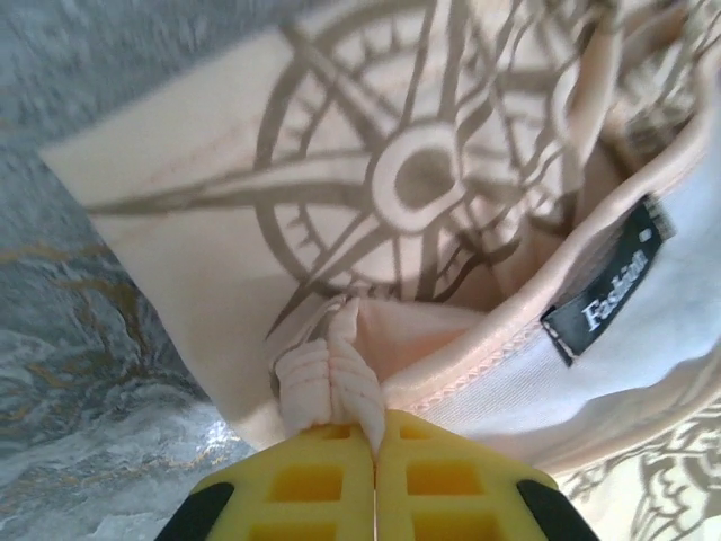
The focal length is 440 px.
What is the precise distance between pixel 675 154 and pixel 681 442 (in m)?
0.11

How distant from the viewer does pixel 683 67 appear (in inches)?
4.42

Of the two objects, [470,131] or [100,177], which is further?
[470,131]

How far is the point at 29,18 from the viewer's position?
0.08 meters

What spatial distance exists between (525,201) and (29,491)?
128mm

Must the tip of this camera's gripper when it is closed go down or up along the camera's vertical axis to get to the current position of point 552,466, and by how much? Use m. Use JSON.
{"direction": "down", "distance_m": 0.020}

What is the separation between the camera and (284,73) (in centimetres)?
7.7

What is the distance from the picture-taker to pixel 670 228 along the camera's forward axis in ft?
0.39

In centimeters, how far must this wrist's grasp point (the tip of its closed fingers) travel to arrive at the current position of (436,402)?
1.6

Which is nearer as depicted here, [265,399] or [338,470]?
[338,470]

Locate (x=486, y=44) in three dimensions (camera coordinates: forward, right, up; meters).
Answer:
(0.092, 0.025, 0.047)

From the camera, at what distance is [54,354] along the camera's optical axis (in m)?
0.09

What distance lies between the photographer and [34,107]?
0.08 metres

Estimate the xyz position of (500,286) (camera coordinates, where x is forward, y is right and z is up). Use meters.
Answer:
(0.114, 0.035, -0.004)

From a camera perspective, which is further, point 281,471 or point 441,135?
point 441,135

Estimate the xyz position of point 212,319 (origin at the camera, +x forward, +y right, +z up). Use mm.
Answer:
(93, -32, -10)

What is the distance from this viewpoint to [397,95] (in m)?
0.09

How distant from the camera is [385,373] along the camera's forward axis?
99 millimetres

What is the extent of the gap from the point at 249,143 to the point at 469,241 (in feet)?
0.18

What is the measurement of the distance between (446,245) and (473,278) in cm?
1.5

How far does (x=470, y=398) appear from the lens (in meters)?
0.10

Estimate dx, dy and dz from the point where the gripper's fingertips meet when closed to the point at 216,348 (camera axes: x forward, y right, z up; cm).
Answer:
(0.3, -3.4, 1.8)

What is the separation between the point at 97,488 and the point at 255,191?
0.08 m

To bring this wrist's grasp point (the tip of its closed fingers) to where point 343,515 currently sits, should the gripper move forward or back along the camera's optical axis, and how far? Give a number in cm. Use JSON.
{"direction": "back", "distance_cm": 3.7}
